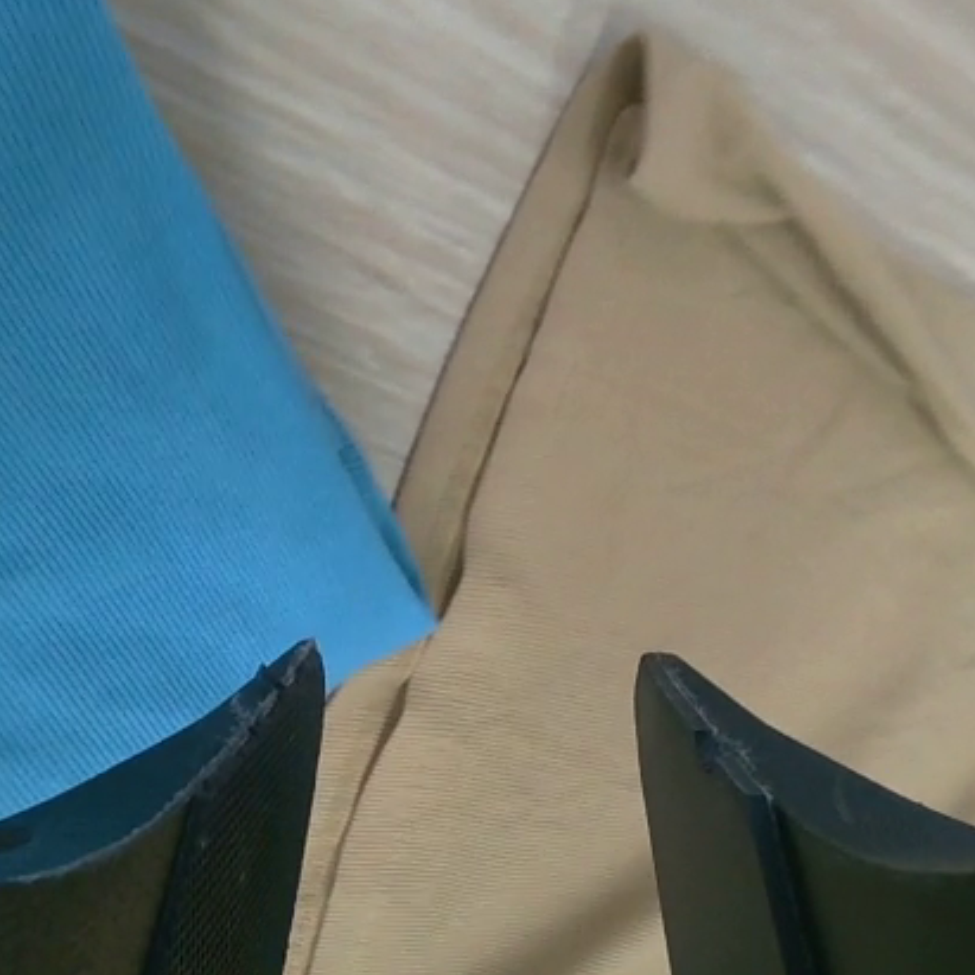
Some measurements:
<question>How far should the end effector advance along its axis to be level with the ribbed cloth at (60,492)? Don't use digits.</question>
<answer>forty-six millimetres</answer>
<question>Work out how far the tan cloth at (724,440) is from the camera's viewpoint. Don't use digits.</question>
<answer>two hundred sixty-four millimetres</answer>
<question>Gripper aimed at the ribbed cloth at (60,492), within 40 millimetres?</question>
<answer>no</answer>
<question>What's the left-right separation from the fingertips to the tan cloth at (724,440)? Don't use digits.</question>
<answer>right by sixty-six millimetres</answer>
